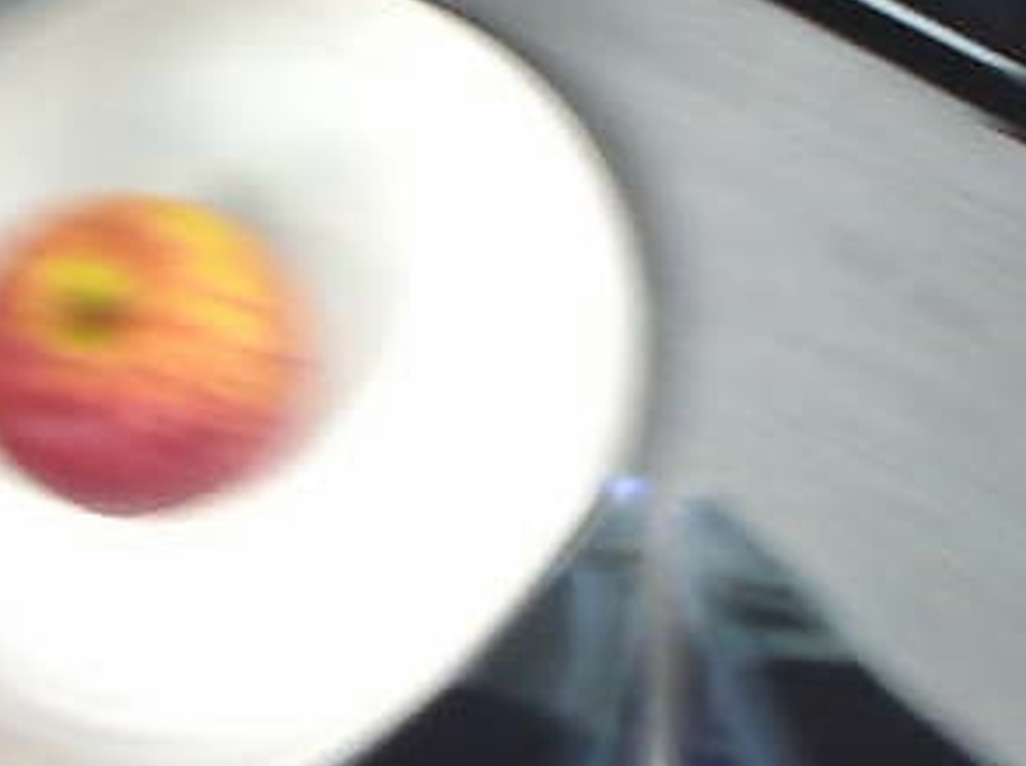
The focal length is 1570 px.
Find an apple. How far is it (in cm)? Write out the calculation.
Pixel: (138, 355)
Edge pixels: (80, 204), (190, 498)
Span in pixels = sqrt((190 - 80)^2 + (498 - 204)^2) = 314 px
Physical span ≈ 6.7 cm
Depth = focal length * physical span / span in pixels = 1570 * 6.7 / 314 = 33.5 cm
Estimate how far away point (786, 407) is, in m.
0.381
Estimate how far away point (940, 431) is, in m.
0.377
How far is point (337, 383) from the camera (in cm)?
38.5
